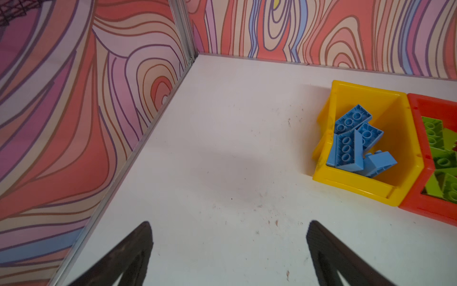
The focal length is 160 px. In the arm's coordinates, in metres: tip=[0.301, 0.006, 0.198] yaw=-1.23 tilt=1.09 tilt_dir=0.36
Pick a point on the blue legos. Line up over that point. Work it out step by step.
Blue legos: at (353, 143)
Going straight down, the gripper lands at: (234, 251)
Gap right in the picture: about 0.207 m
Gap up in the picture: about 0.138 m
Picture right, in the arm's axes = (cos(yaw), sin(yaw)) = (cos(-1.23), sin(-1.23)) = (0.334, -0.942)
Picture up, in the arm's axes = (-sin(yaw), cos(yaw)) = (0.942, 0.334)
Move = gap right * picture right + gap up * picture up = 0.207 * (0.334, -0.942) + 0.138 * (0.942, 0.334) = (0.199, -0.149) m
Target = tip + move = (0.301, 0.006) + (0.199, -0.149) = (0.500, -0.143) m
Distance to move = sqrt(0.199^2 + (-0.149)^2) = 0.249 m
Lined up already (within 0.02 m)? 0.249 >= 0.02, so no
